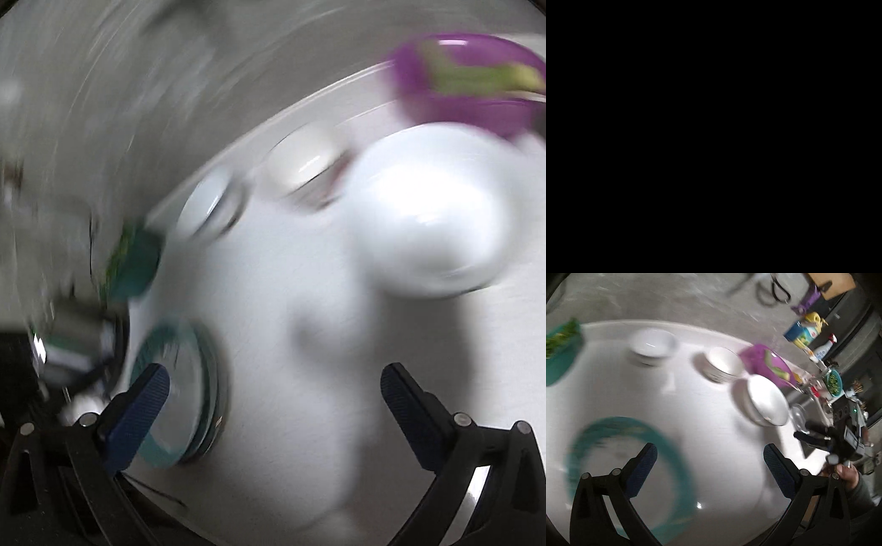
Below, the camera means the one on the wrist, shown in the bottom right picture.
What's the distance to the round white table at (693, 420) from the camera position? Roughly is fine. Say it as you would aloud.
Two hundred forty-two millimetres.
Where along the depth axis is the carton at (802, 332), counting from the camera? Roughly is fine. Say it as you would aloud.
Three hundred ninety-six millimetres.
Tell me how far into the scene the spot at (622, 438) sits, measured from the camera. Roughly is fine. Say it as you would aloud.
One hundred sixty-seven millimetres.
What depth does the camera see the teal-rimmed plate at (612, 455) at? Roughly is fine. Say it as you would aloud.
One hundred forty-six millimetres.
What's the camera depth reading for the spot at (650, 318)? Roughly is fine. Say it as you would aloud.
Two hundred fifty-two millimetres.
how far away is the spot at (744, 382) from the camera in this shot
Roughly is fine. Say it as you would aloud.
Three hundred seventy-two millimetres.
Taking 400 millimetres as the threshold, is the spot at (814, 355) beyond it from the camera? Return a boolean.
True
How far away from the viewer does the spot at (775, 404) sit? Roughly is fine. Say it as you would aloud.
Three hundred sixty-six millimetres.
